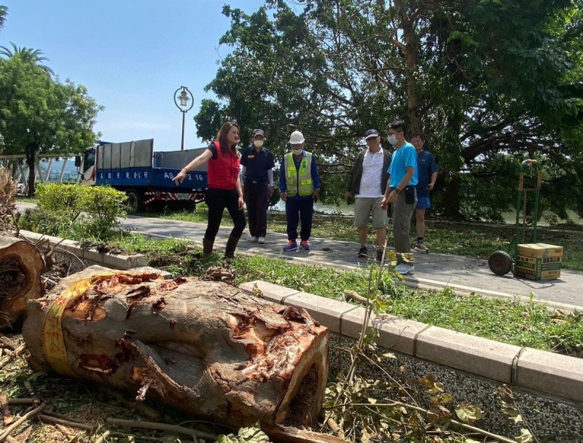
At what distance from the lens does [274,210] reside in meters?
17.8

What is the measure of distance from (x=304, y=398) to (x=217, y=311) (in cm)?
64

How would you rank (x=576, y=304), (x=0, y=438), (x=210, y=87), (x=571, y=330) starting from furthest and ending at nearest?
(x=210, y=87) > (x=576, y=304) > (x=571, y=330) > (x=0, y=438)

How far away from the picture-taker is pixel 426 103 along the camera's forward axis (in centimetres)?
1075

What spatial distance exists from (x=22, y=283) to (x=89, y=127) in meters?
30.3

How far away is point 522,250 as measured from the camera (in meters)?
4.97

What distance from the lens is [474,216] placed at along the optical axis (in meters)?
13.3

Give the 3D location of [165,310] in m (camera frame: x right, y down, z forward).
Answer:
(-0.67, 0.47, 2.32)

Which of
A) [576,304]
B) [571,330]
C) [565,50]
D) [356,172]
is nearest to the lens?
[571,330]

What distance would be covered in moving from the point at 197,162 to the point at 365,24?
8787mm

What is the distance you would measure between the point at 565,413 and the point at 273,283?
7.62 ft

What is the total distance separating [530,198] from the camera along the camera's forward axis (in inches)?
457

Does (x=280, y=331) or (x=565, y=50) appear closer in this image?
(x=280, y=331)

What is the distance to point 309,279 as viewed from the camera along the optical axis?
4.11m

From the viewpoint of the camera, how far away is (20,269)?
359 cm

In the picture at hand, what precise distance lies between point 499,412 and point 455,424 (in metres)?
0.25

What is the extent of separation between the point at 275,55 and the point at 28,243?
1108cm

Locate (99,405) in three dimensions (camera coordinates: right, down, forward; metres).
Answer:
(-1.09, 1.05, 2.48)

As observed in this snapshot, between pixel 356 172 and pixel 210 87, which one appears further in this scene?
pixel 210 87

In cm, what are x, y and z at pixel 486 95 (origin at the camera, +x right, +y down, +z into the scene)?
(479, -310, 1073)

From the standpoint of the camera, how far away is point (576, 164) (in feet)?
38.8

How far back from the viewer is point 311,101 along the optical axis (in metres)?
13.1

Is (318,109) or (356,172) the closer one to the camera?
(356,172)
